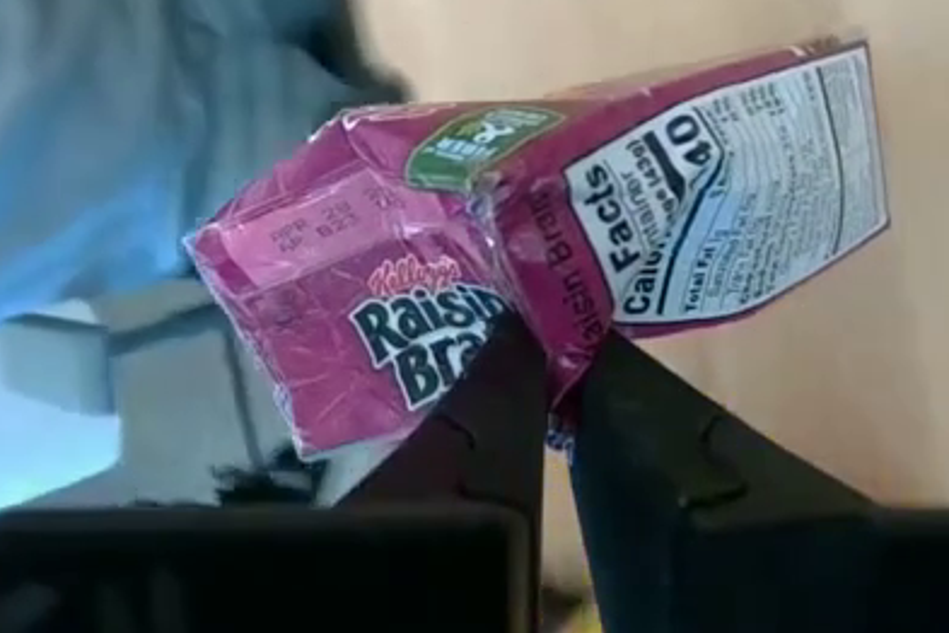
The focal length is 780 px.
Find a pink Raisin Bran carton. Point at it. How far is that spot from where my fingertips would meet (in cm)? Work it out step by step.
Where the fingertips would meet: pixel (544, 343), depth ≈ 10.9 cm
Pink Raisin Bran carton: pixel (629, 206), depth ≈ 9.6 cm
Forward = object depth - fingertip depth = 9.6 - 10.9 = -1.3 cm
Right of the fingertips ≈ 0.9 cm
Down from the fingertips ≈ -1.9 cm
Total distance = √(forward² + right² + down²) = √((-1.3)² + 0.9² + (-1.9)²) = 2.5 cm
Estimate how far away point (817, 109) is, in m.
0.109
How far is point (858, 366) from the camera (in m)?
0.217
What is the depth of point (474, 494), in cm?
5.9
